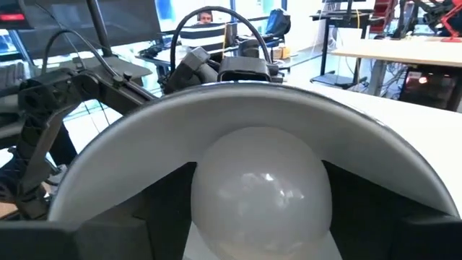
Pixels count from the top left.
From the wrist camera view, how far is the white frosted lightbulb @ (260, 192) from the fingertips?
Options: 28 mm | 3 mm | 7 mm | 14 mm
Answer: 28 mm
